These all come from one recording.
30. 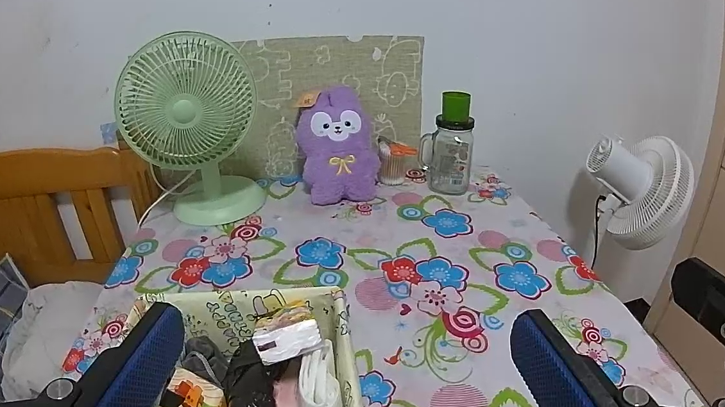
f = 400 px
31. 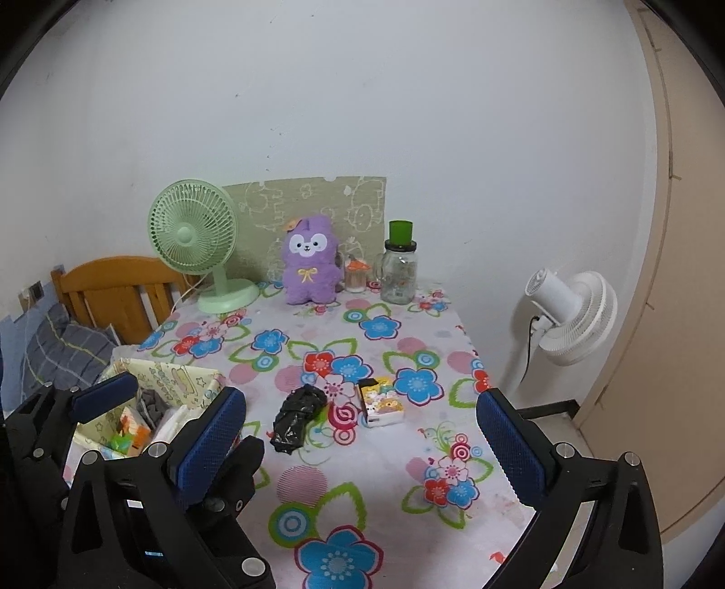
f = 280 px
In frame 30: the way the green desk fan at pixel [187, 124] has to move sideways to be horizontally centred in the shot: right.
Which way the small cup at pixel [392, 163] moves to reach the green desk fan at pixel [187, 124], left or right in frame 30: left.
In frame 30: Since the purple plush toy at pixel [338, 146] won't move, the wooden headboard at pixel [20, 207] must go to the right in the image to meet it.
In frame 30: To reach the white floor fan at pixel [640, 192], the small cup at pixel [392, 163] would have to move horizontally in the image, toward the right.
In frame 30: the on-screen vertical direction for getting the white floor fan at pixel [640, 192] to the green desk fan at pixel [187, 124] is up
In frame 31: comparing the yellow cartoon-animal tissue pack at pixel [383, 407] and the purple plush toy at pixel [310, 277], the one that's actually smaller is the yellow cartoon-animal tissue pack.
